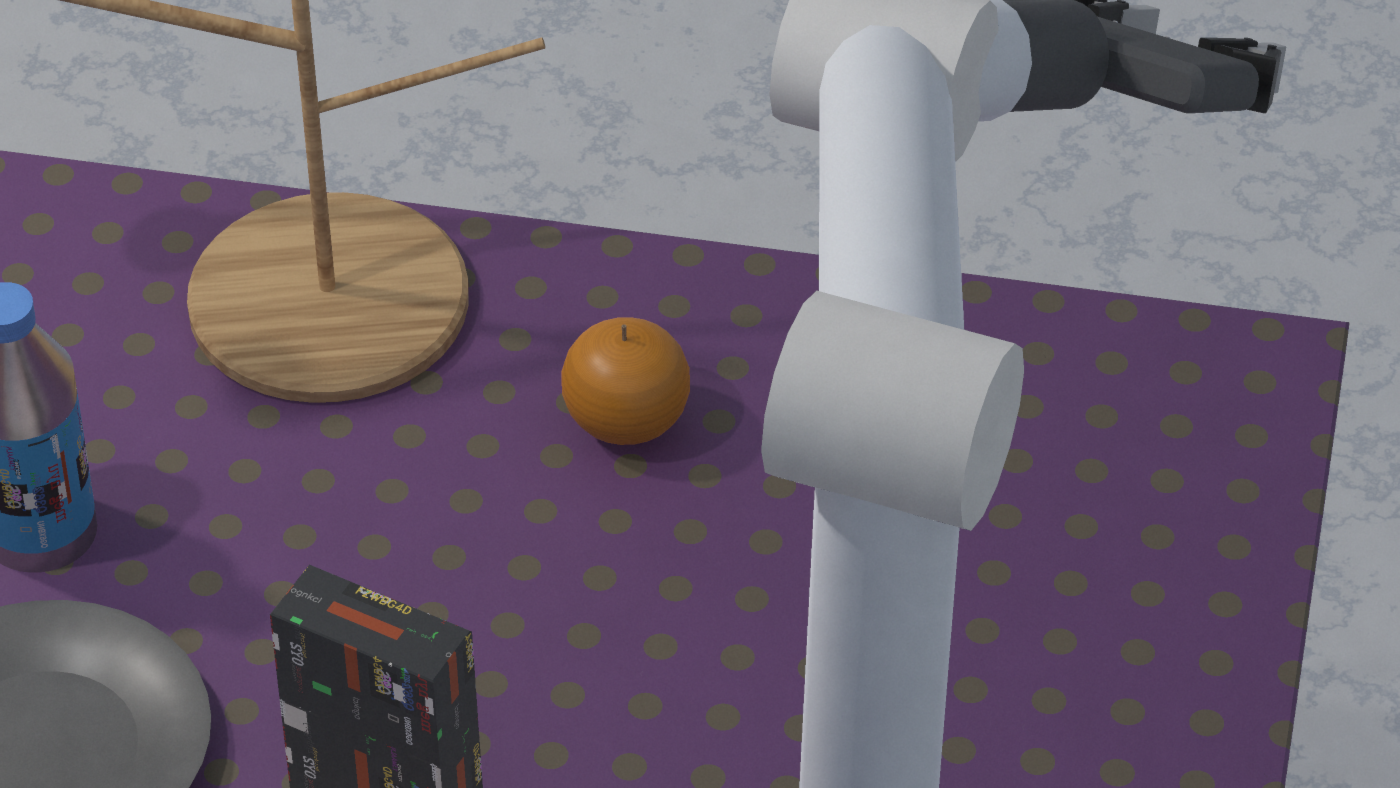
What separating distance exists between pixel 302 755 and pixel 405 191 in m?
1.334

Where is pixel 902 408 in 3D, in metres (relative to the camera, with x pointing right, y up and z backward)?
(0.080, -0.006, -1.927)

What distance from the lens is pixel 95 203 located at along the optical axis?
271.5cm

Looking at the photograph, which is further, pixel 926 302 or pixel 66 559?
pixel 66 559

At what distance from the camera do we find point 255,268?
2658mm

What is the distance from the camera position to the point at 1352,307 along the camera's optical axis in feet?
11.606

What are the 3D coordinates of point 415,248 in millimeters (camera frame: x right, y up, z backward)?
(-156, 80, -2668)

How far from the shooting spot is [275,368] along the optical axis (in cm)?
260.6

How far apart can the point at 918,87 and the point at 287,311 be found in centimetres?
57.0

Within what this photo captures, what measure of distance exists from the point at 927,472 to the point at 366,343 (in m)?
0.742

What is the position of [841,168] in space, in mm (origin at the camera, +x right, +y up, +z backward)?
(62, 98, -2113)

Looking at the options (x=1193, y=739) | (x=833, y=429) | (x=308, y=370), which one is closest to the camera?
(x=833, y=429)

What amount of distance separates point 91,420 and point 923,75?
614 mm

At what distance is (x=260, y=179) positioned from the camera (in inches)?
143.41

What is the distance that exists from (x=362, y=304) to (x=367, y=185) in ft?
3.302

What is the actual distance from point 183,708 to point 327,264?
0.300 meters

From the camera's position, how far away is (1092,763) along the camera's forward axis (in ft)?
7.976

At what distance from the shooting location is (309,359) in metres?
2.610

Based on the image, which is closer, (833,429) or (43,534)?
(833,429)

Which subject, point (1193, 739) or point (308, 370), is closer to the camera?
point (1193, 739)

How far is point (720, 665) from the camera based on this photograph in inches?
97.55

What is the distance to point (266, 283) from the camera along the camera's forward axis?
2.650 m

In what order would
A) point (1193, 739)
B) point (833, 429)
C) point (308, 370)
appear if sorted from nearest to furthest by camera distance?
point (833, 429) < point (1193, 739) < point (308, 370)
